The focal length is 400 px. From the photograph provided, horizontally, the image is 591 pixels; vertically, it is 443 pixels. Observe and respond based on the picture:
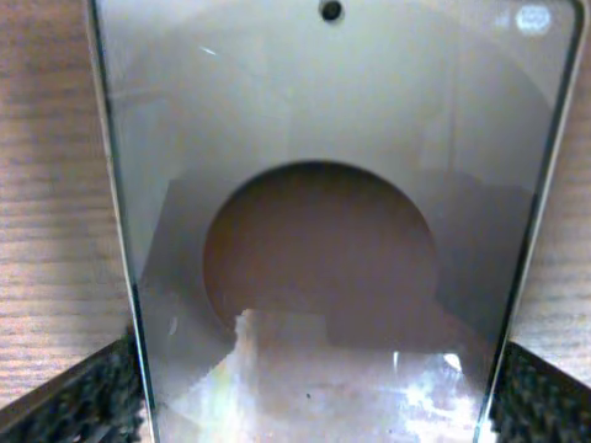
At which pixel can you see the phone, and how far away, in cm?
[325, 148], 7.1 cm

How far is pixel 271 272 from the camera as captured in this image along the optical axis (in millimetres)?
81

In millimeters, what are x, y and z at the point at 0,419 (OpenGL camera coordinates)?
(-46, -31, -66)

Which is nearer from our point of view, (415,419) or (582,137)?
(582,137)

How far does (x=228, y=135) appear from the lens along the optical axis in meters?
0.07

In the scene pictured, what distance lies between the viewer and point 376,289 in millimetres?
81

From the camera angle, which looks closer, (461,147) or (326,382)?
(461,147)

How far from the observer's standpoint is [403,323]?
0.272 feet

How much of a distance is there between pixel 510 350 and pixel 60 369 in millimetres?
106

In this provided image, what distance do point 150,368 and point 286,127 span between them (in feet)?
0.20

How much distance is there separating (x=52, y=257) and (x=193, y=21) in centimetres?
6.0

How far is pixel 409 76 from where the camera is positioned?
6.5 cm

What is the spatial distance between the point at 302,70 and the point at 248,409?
0.244 ft

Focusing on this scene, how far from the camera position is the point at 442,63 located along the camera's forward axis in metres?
0.06

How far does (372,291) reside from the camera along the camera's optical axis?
0.08 metres

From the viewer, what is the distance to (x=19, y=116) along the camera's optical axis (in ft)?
0.26

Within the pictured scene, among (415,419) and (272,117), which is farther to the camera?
(415,419)

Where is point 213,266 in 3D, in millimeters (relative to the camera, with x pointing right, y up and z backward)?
(-16, -9, -81)
